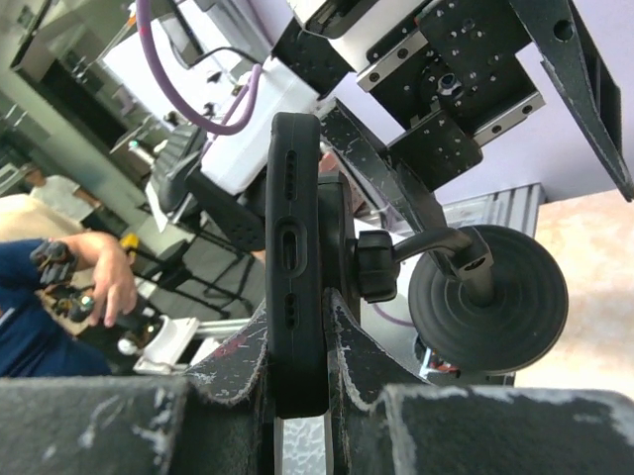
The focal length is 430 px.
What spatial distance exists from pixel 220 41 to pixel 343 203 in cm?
70.5

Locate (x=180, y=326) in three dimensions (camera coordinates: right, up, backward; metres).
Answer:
(-0.330, -0.215, -1.037)

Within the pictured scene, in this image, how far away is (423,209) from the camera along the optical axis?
9.94 inches

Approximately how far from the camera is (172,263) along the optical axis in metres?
2.552

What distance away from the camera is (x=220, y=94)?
136.98 inches

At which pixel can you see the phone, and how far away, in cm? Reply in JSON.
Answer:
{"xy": [293, 246], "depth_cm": 10.3}

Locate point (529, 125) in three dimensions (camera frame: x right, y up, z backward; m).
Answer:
(0.330, 0.175, -0.661)

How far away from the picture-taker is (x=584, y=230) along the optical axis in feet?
1.971

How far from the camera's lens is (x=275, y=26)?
2.271ft

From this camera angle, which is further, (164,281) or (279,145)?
(164,281)

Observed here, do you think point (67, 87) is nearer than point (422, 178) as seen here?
No

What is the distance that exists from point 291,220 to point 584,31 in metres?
0.198

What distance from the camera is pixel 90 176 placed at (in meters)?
4.818

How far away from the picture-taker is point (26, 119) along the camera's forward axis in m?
4.620

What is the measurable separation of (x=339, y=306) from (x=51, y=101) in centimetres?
549.5

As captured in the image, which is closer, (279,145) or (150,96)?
(279,145)

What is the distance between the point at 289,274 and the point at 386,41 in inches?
7.34

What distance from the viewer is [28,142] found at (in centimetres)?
468.8
